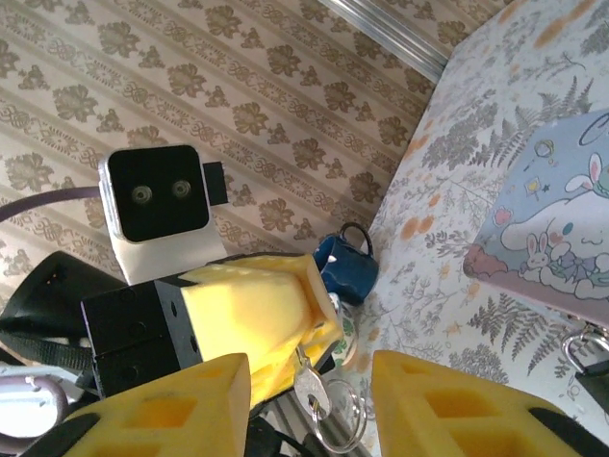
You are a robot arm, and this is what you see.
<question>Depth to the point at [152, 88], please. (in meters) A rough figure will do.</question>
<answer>about 0.69 m</answer>
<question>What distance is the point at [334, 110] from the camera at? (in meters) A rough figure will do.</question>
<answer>about 0.78 m</answer>
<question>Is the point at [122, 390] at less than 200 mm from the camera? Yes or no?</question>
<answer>yes</answer>
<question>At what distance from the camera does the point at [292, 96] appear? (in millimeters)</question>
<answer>about 759 mm</answer>
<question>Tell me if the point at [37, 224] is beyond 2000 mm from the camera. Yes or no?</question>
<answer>no</answer>
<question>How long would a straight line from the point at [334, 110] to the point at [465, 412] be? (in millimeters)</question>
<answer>about 762 mm</answer>
